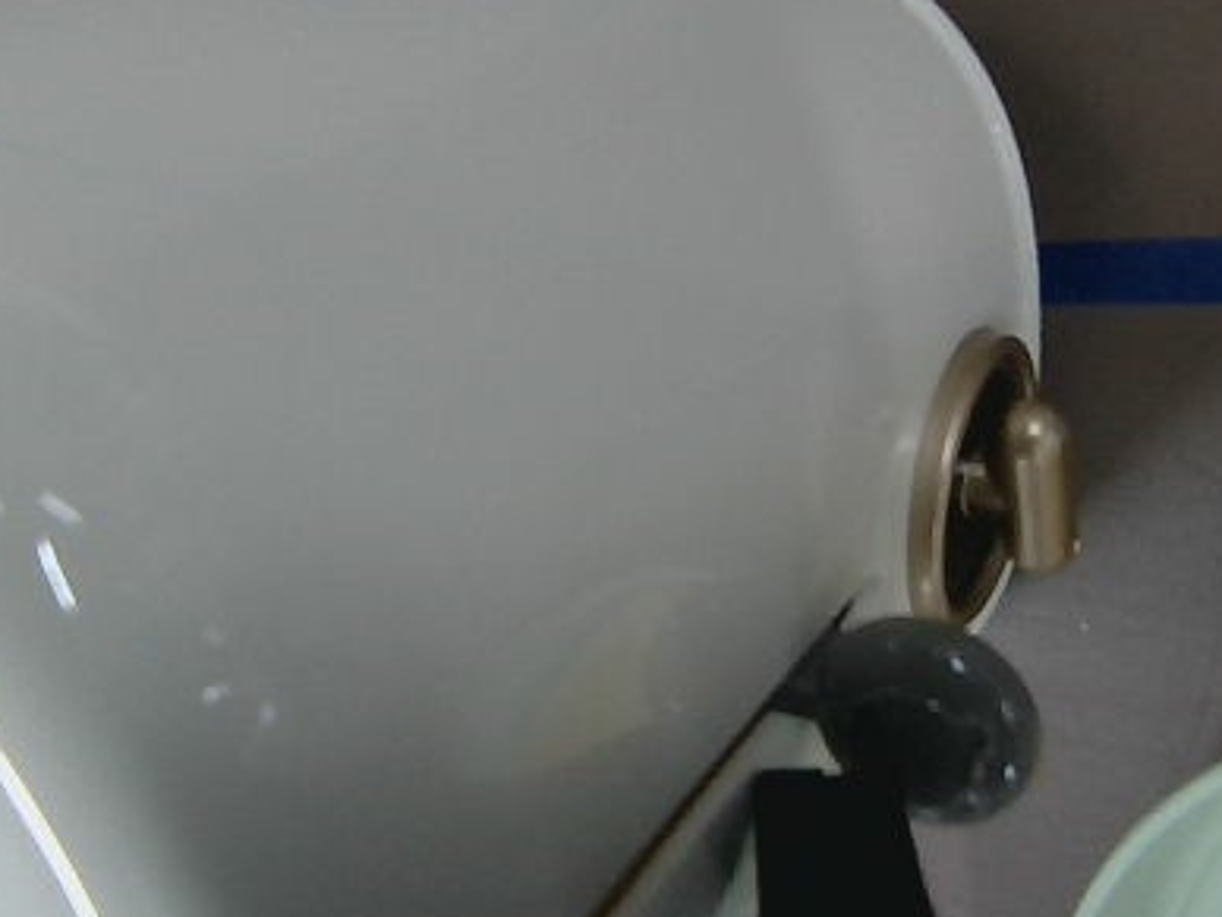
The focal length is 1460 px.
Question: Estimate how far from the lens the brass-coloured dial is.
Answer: 7.4 inches

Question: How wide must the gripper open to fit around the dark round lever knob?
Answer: 1.0 inches

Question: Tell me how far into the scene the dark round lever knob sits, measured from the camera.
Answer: 6.2 inches

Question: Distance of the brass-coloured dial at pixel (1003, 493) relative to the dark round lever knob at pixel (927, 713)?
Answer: 1.6 inches

